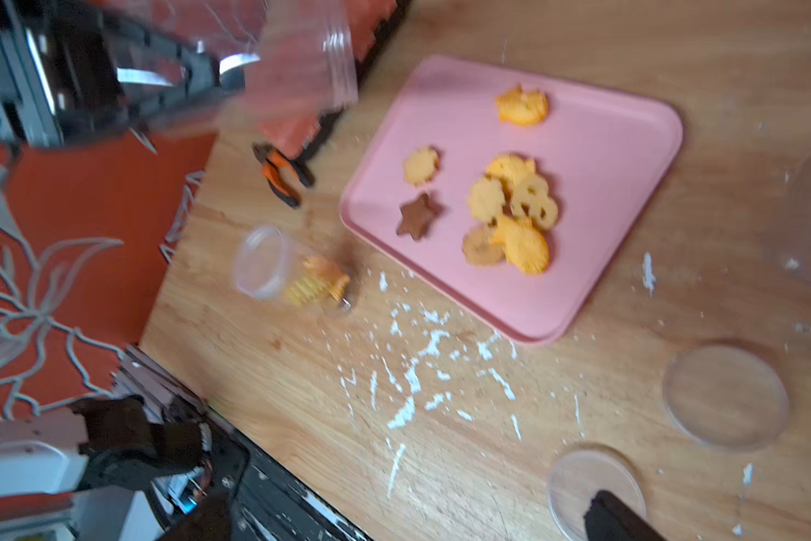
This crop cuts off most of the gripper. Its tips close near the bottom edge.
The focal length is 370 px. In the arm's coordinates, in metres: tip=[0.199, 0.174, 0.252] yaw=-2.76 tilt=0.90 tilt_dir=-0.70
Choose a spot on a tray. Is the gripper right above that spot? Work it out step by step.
Tray: at (604, 144)
Going straight down, the gripper lands at: (565, 454)
Error right in the image ≈ 0.061 m
Error up in the image ≈ 0.245 m
Image right, in the arm's axes = (cos(yaw), sin(yaw)) = (cos(-2.76), sin(-2.76)) = (-0.928, -0.372)
Image up, in the arm's axes = (-sin(yaw), cos(yaw)) = (0.372, -0.928)
Move = error right · image right + error up · image up = 0.061 · (-0.928, -0.372) + 0.245 · (0.372, -0.928) = (0.035, -0.250) m
Goal = tip + move = (0.199, 0.174) + (0.035, -0.250) = (0.234, -0.076) m
Length of the move = √(0.035² + (-0.250)²) = 0.252 m
Lined up (within 0.02 m)? 0.252 ≥ 0.02, so no
